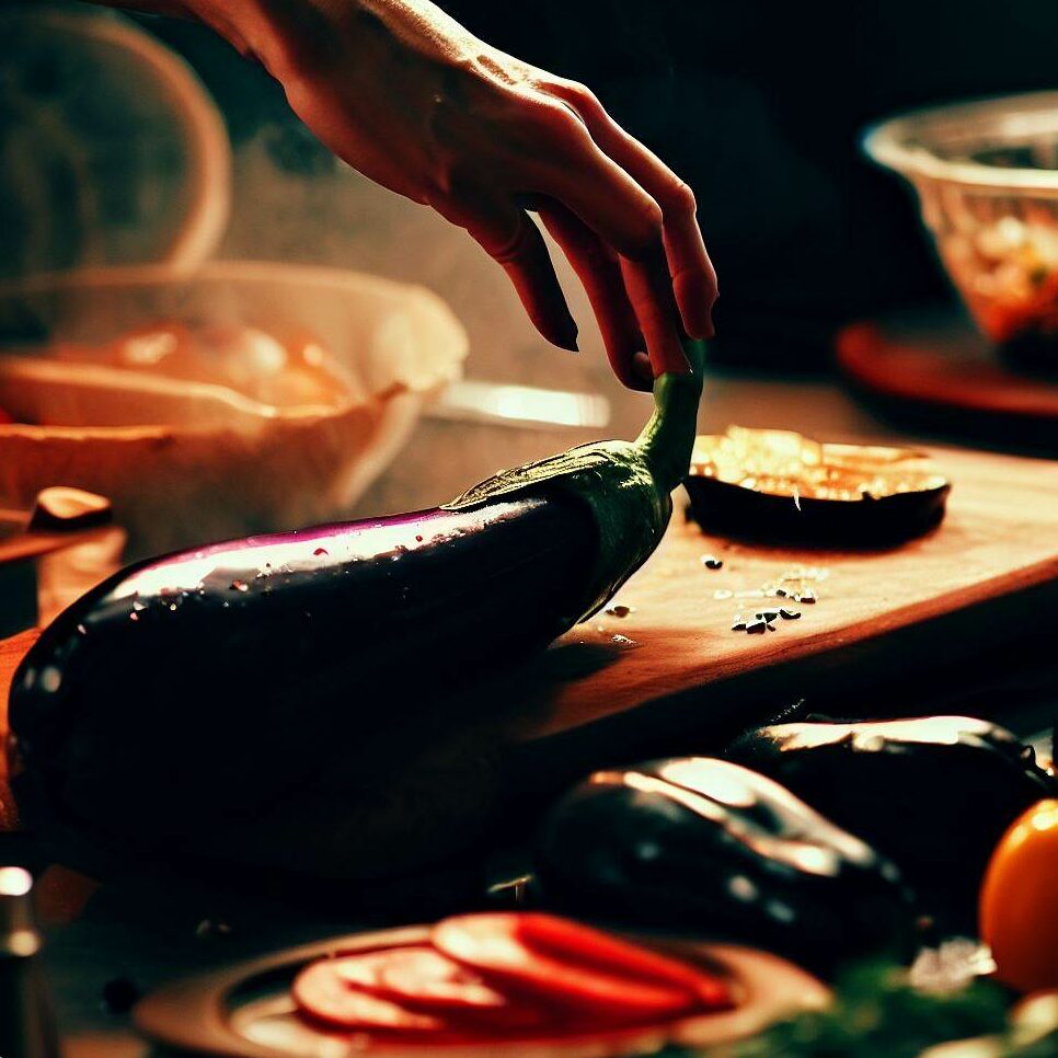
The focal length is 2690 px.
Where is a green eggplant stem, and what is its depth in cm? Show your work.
Location: (617, 485)
Edges: (558, 625), (704, 349)
Apparent span = √((704 − 558)² + (625 − 349)²) = 312 px
Real span ≈ 10.1 cm
Depth = focal length × real span ÷ apparent span = 2690 × 10.1 ÷ 312 = 87.1 cm
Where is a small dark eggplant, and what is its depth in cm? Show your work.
Location: (317, 650)
Edges: (21, 797), (689, 458)
Apparent span = √((689 − 21)² + (797 − 458)²) = 749 px
Real span ≈ 21.5 cm
Depth = focal length × real span ÷ apparent span = 2690 × 21.5 ÷ 749 = 77.2 cm
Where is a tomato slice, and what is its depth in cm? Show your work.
Location: (555, 970)
Edges: (433, 931), (685, 1012)
Apparent span = √((685 − 433)² + (1012 − 931)²) = 265 px
Real span ≈ 6.4 cm
Depth = focal length × real span ÷ apparent span = 2690 × 6.4 ÷ 265 = 65.0 cm
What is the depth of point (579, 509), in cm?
84.6
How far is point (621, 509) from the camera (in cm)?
85.8
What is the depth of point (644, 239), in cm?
86.3
